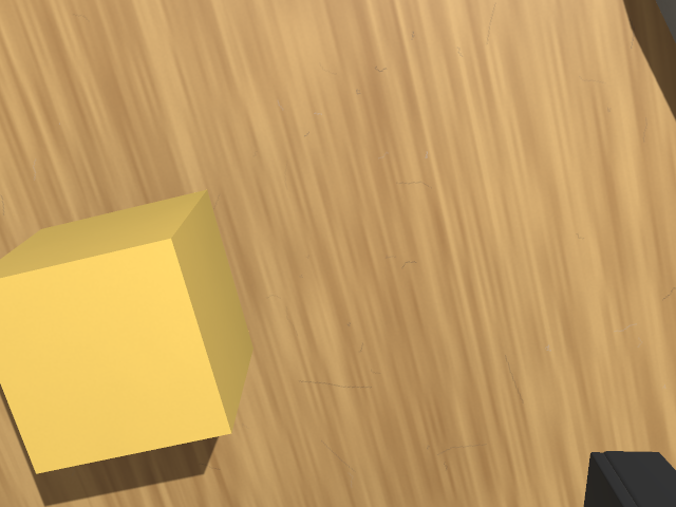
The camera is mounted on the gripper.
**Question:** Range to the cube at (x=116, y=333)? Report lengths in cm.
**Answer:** 17.6 cm

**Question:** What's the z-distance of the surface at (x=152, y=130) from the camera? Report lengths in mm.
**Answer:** 212 mm

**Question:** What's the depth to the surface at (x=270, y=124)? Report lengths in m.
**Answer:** 0.211 m

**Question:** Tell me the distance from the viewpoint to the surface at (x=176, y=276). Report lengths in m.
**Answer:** 0.172 m

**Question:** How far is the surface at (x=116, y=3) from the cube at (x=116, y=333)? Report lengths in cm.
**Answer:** 8.7 cm

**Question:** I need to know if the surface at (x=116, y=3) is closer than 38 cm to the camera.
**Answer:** yep

